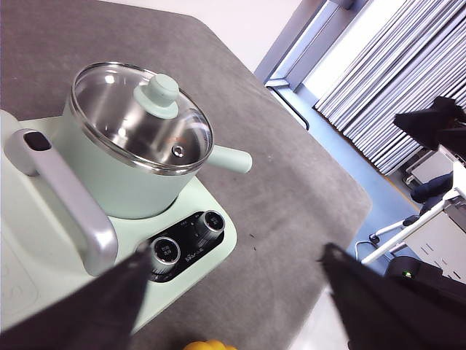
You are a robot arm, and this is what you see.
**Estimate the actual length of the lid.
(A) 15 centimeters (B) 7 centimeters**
(A)

